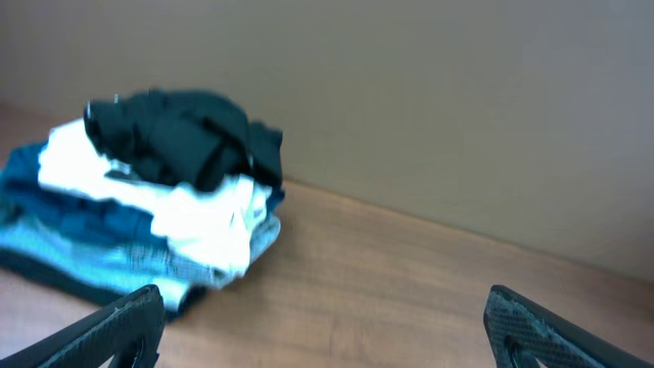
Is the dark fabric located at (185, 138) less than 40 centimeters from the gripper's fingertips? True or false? true
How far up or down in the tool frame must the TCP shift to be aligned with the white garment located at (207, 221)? down: 9.3 centimeters
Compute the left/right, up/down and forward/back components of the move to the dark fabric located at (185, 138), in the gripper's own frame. left: 13.9 centimeters, then down: 2.9 centimeters, then forward: 23.9 centimeters
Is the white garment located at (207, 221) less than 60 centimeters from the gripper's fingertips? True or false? true
